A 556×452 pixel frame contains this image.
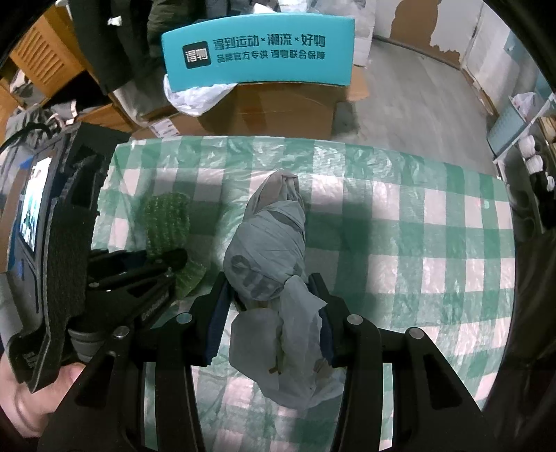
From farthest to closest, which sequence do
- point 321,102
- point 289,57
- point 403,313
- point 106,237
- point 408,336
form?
point 321,102, point 289,57, point 106,237, point 403,313, point 408,336

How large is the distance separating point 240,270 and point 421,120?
0.921m

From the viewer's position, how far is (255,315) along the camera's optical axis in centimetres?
9.9

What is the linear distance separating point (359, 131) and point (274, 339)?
71.6 centimetres

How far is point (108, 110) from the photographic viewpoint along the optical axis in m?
0.576

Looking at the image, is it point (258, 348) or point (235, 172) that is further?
point (235, 172)

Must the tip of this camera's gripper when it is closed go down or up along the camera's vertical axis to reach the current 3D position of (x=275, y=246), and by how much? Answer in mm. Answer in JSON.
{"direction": "up", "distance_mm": 25}

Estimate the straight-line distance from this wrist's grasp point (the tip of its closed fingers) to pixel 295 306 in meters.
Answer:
0.040

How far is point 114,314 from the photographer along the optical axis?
71 millimetres

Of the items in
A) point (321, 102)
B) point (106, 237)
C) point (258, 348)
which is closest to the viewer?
point (258, 348)

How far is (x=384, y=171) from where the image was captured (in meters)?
0.182

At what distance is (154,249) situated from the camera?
0.165m

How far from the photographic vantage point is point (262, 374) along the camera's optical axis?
0.088 meters

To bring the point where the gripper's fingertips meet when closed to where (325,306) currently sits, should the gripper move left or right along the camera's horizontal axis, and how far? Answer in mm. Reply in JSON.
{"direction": "right", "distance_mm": 23}

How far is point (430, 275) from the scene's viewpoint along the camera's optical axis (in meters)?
0.161

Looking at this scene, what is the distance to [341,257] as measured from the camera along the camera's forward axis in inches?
7.23

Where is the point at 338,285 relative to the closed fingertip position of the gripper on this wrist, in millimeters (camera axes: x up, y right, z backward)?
(-17, 61, -50)

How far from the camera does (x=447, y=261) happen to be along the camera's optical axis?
0.520ft

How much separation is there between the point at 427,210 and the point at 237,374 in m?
0.244

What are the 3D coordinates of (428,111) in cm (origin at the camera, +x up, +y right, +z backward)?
(48.7, 68.1, -63.2)

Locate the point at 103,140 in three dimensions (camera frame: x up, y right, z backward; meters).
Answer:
(0.038, -0.074, -0.069)

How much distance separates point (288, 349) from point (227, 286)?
4.4 centimetres

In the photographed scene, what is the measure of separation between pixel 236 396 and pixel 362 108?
2.842 ft

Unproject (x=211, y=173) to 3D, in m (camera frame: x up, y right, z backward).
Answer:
(0.053, -0.059, -0.213)

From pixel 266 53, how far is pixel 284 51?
3.1 cm

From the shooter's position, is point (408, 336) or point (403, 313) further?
point (403, 313)

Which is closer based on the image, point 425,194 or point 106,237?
point 425,194
